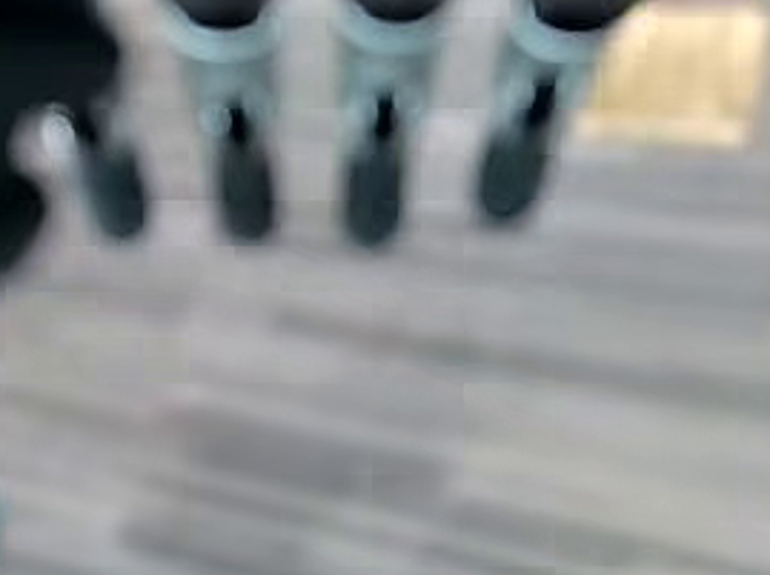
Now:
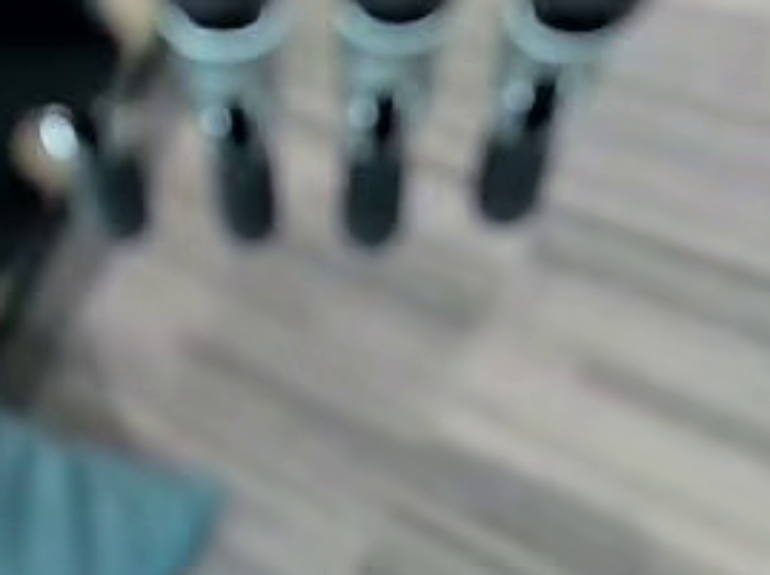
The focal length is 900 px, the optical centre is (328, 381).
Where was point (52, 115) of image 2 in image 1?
on the gripper
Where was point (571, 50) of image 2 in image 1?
on the gripper
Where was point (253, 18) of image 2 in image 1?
on the gripper
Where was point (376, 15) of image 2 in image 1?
on the gripper
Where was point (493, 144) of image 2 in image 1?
on the gripper
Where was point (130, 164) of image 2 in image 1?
on the gripper
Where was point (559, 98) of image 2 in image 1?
on the gripper
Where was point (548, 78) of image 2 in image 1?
on the gripper
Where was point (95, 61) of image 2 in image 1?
on the gripper
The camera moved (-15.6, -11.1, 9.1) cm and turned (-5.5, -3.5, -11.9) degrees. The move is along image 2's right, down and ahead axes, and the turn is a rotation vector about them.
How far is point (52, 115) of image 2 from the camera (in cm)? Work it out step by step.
In image 1: it moves with the camera, so can't triangulate
Estimated depth ≈ 7.9 cm
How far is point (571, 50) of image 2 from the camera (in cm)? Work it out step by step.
In image 1: it moves with the camera, so can't triangulate
Estimated depth ≈ 11.8 cm
